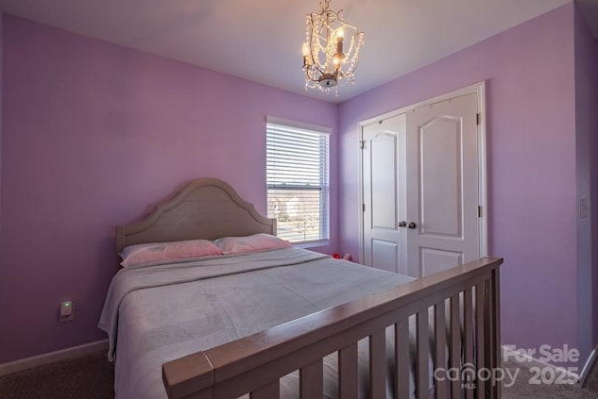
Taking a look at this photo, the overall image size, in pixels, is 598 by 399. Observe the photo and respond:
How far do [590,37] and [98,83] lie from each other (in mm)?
3976

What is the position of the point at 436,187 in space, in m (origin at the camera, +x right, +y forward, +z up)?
(1.32, 2.57, 0.12)

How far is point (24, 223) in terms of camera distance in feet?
6.39

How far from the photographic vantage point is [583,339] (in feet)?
6.04

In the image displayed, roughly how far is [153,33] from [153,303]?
2073 millimetres

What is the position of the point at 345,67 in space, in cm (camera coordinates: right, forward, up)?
(47, 271, 134)

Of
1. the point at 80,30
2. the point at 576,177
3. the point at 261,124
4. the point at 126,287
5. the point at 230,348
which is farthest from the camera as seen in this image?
the point at 261,124

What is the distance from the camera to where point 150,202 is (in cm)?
240

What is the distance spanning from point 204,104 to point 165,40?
2.00ft

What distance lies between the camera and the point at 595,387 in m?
1.73

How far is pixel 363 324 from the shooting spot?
745 millimetres

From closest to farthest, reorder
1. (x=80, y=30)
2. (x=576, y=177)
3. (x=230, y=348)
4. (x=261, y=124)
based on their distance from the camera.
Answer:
(x=230, y=348) < (x=576, y=177) < (x=80, y=30) < (x=261, y=124)

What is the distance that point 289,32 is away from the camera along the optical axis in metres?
2.11

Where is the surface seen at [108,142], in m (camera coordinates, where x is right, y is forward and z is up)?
(-1.59, 2.23, 0.47)

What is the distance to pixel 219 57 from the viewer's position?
248cm

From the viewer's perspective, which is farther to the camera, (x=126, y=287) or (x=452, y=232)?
(x=452, y=232)

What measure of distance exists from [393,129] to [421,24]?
1090 millimetres

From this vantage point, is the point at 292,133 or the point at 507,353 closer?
the point at 507,353

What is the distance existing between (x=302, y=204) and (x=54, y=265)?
2369 mm

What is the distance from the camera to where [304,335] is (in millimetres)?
597

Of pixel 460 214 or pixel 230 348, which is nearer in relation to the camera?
pixel 230 348

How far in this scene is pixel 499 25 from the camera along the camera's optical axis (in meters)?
2.05

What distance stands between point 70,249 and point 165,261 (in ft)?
2.80
